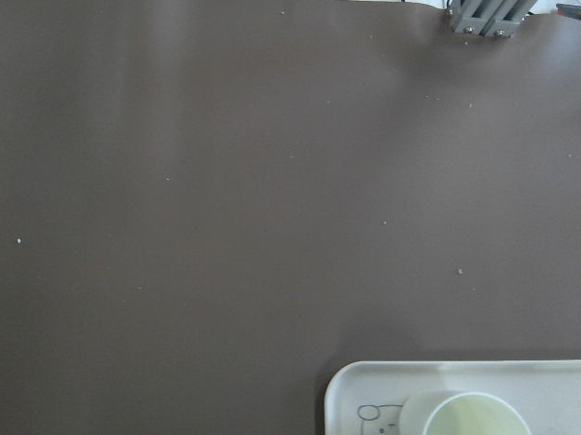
nearer the camera? pixel (x=285, y=88) or pixel (x=291, y=401)

pixel (x=291, y=401)

nearer the camera? pixel (x=526, y=96) or pixel (x=526, y=394)

pixel (x=526, y=394)

Depth to pixel (x=257, y=112), please. Measure in cm. Just the number.

42.3

distance pixel (x=257, y=112) and pixel (x=291, y=401)
Measure in cm. Just the number.

26.6

